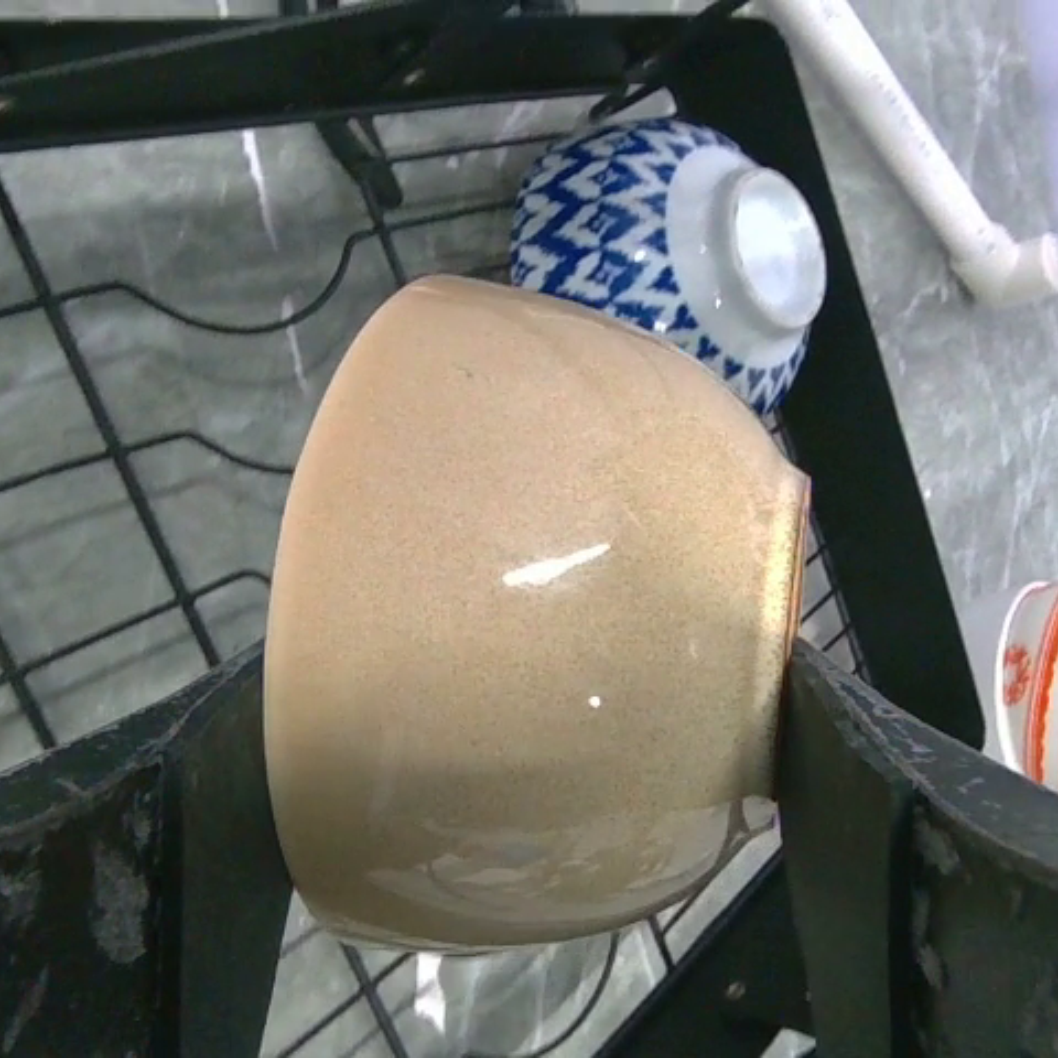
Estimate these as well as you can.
Input: Is the beige bowl @ 534,616 more than 0.1 m wide, edge to edge? Return a boolean.
Output: false
Input: Quick one: depth of the beige bowl @ 534,616 (metres)?
Output: 0.114 m
